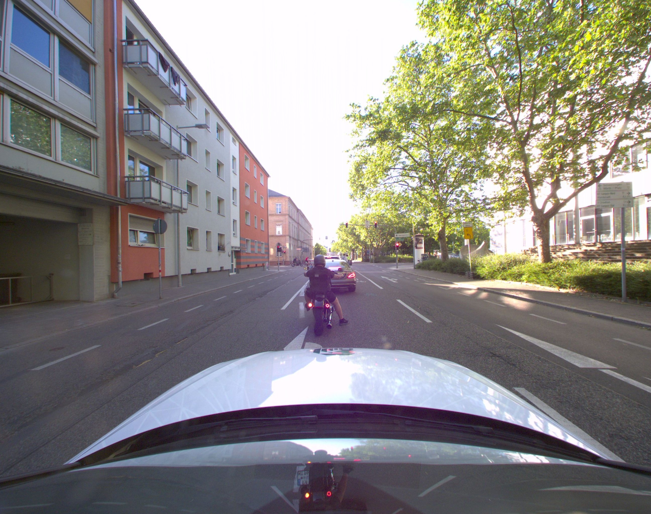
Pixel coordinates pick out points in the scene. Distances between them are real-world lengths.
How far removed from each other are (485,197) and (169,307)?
800 inches

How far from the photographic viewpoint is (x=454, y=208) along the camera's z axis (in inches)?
926

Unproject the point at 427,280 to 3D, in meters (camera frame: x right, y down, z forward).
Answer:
(6.17, 1.57, 15.46)

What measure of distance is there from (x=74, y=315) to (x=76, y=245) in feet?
11.7

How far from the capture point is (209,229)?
664 inches

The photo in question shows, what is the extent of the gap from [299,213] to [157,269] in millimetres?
50715

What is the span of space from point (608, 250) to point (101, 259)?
26026 mm

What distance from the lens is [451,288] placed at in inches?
458

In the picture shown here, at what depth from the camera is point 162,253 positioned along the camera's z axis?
12.1m

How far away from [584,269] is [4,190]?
18.4 meters

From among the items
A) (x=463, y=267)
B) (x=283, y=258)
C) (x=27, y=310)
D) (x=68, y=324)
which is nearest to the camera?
(x=68, y=324)

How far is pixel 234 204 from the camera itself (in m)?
21.4

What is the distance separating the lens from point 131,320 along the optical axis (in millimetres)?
6647

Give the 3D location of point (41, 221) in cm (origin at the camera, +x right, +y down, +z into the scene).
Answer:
(-1075, -125, 907)

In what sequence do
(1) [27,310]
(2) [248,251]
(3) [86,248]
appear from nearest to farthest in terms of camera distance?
(1) [27,310] → (3) [86,248] → (2) [248,251]

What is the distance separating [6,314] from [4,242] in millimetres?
4435

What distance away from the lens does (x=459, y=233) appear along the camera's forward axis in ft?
69.9

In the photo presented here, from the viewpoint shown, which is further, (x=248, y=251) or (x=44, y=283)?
(x=248, y=251)

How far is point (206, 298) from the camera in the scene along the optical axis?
10069mm

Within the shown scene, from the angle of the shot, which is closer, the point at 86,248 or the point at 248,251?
the point at 86,248

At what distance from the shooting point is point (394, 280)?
15.5 metres

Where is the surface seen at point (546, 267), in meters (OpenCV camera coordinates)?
(9.35, 0.51, 10.53)

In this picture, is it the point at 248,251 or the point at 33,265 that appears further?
the point at 248,251
